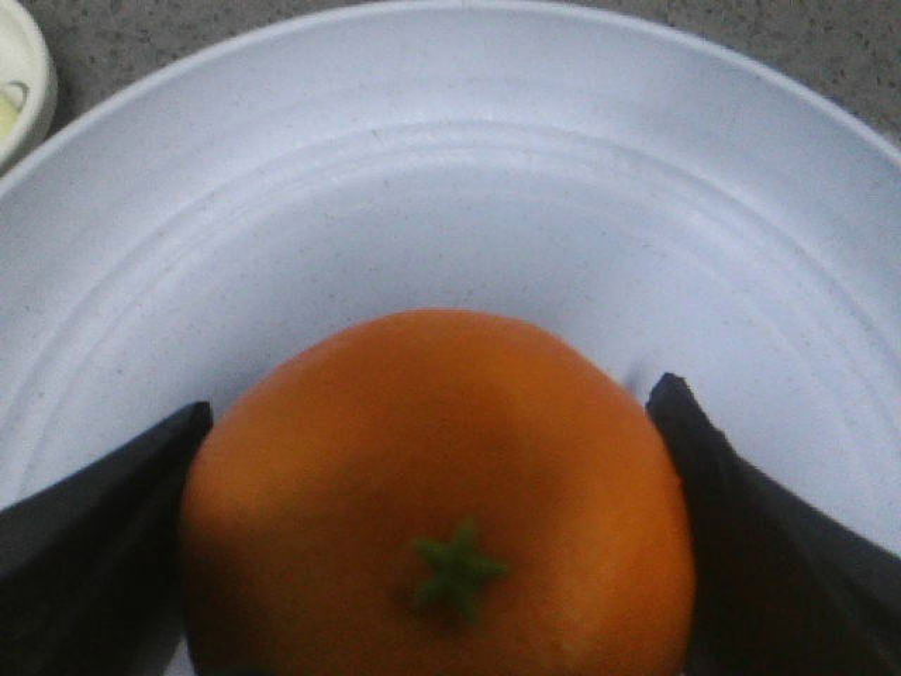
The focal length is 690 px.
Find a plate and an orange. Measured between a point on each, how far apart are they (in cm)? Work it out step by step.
Plate: at (624, 186), depth ≈ 15.5 cm
Orange: at (427, 428), depth ≈ 7.9 cm
Gap in the image plane ≈ 5.8 cm
Depth gap = 15.5 − 7.9 = 7.6 cm
Total distance = √(gap in the image plane² + depth gap²) = √(5.8² + 7.6²) = 9.6 cm
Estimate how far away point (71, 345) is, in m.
0.138
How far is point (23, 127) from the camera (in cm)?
15.7
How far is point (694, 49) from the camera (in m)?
0.145
